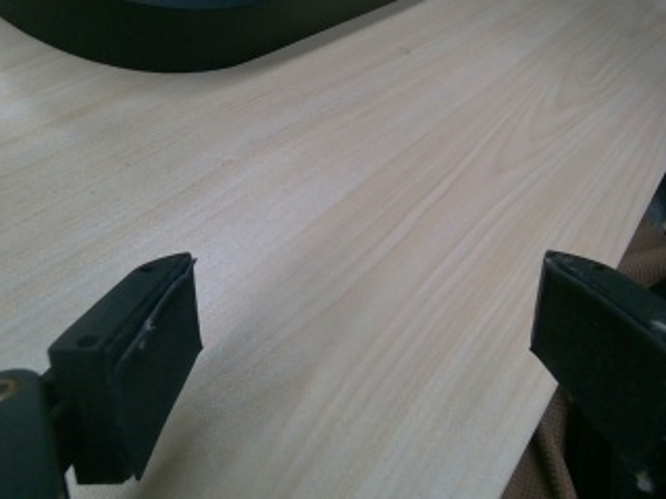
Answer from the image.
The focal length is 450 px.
How far from the camera would you say point 383,275 is? Report lengths in meters. 0.168 meters, roughly.
When you look at this picture and think about how far things are from the camera, which would you say is nearer, point 254,59 or point 121,90? The nearer one is point 121,90.
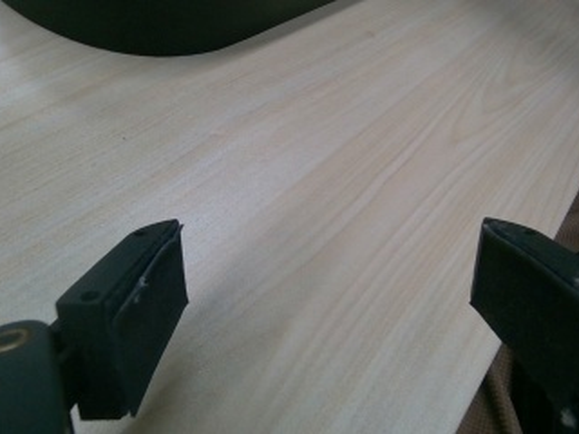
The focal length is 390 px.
How far from the camera would you say point 163,283 is? Report lengths in meters. 0.084 meters, roughly.
When you look at this picture and think about how far things are from the camera, which would you say is nearer, point 143,284 or point 89,78? The nearer one is point 143,284.
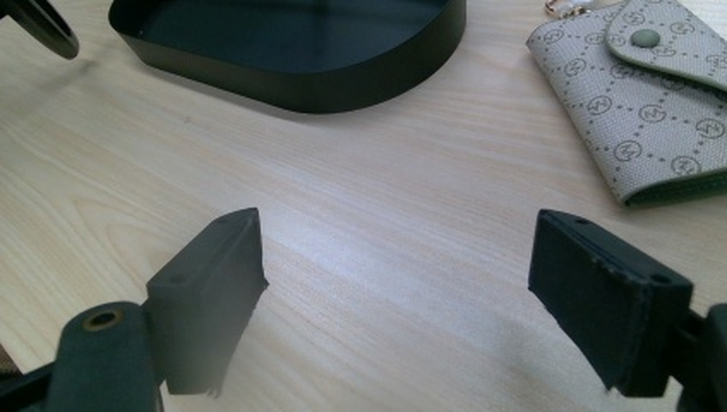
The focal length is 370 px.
How far from the camera would you say point 676,88 is? Report lengths in meters. 0.143 meters, roughly.
When you look at this picture and think about how far things are from the camera, which would you say is nearer, point 376,236 or point 343,19? The nearer one is point 376,236.
